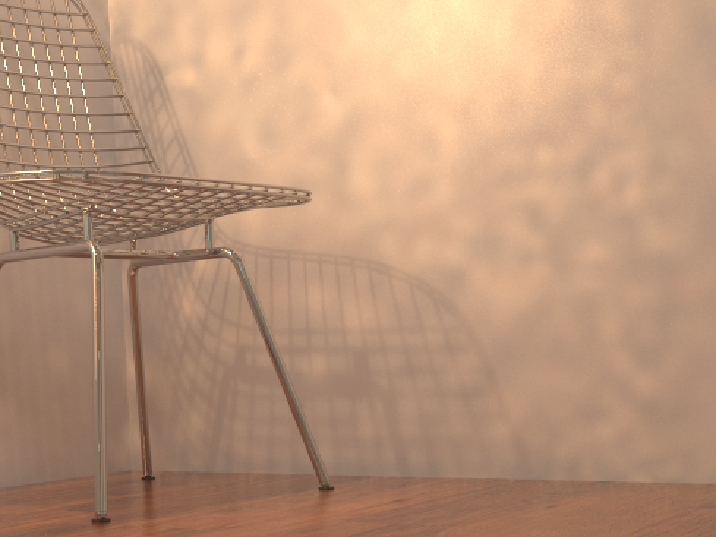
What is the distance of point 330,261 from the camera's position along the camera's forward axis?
230cm

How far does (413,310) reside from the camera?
2.21 m

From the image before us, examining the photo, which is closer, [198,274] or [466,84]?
[466,84]

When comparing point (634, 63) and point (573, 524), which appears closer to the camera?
point (573, 524)

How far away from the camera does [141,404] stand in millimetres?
2275

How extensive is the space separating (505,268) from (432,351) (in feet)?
0.62

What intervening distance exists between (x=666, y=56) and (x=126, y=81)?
41.3 inches

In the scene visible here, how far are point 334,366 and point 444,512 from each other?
645 millimetres

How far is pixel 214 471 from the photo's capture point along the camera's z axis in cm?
242

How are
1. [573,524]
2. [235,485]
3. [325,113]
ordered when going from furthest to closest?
[325,113], [235,485], [573,524]

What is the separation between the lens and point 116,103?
2.57 meters

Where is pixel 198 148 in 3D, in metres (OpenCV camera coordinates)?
(-0.30, -0.22, 2.46)

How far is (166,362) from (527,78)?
0.87m

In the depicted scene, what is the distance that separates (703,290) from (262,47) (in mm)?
908

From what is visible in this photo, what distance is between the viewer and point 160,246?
2.50m

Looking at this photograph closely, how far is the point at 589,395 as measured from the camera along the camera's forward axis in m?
2.04

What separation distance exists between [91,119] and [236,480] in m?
0.77

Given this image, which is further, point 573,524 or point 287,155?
point 287,155

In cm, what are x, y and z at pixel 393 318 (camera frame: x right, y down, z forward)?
(6, 9, 223)

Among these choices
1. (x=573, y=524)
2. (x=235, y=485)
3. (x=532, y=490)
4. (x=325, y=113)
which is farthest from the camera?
(x=325, y=113)

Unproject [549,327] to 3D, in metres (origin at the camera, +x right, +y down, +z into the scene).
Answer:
(0.30, 0.09, 2.08)

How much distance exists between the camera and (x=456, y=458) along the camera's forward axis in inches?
84.9

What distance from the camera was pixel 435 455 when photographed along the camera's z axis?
2176 millimetres
